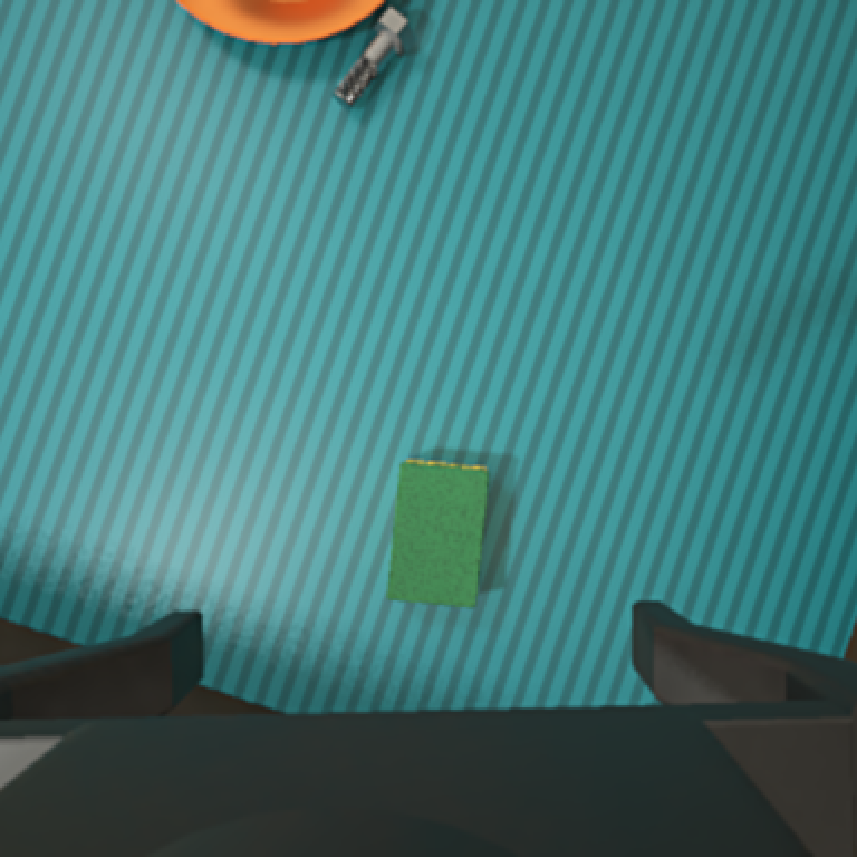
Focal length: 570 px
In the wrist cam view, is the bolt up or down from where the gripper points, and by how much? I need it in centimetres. up: 30.1 cm
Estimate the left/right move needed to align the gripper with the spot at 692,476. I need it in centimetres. right: 17.8 cm
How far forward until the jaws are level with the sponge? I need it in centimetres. 23.4 cm
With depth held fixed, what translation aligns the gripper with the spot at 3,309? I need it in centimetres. left: 31.0 cm, up: 13.4 cm
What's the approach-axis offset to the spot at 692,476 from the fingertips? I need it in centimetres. 26.2 cm
